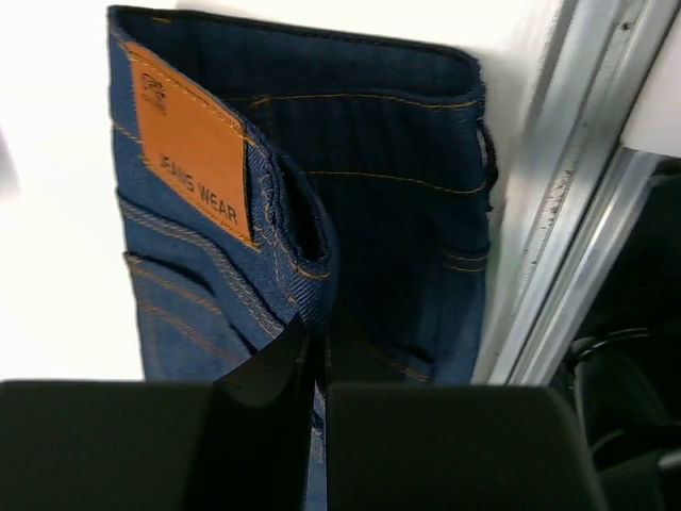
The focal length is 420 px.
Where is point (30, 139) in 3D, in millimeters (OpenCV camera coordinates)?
(-209, -81, 276)

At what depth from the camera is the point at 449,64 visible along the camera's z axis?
0.173 meters

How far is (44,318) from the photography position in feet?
1.279

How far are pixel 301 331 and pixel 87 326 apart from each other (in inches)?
13.47

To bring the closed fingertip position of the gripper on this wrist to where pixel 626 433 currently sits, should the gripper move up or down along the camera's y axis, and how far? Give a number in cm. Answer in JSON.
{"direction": "down", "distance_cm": 5.1}

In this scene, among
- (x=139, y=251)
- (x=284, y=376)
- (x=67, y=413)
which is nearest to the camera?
(x=67, y=413)

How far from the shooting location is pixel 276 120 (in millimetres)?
209

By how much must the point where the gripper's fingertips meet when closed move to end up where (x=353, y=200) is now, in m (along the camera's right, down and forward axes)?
(0.013, -0.047, 0.065)

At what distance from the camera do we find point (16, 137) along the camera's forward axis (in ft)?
0.918

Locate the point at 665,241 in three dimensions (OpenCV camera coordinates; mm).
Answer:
(139, -8, 176)

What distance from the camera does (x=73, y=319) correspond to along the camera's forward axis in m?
0.373

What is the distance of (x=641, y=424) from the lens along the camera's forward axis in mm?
156

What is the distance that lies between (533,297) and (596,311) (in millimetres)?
31

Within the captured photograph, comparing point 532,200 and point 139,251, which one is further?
point 139,251

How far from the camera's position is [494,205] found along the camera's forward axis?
0.202m

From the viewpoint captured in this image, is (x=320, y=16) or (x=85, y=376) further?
(x=85, y=376)

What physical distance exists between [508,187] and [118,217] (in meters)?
0.249

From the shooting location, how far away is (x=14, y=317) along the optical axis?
40.8 cm

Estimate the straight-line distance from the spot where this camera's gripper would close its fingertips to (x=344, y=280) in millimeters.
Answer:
80

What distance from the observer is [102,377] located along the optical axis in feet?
1.336

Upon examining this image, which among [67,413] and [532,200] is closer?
[67,413]

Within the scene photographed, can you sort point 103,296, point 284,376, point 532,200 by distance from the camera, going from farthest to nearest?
point 103,296 > point 532,200 > point 284,376

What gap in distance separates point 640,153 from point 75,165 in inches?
12.51

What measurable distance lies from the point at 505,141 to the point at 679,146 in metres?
0.062

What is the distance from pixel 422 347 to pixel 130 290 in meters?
0.228

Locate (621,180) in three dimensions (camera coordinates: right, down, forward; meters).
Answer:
(0.118, -0.034, 0.173)

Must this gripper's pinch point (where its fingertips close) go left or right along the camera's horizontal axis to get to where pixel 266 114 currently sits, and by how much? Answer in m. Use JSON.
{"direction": "left", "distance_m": 0.031}
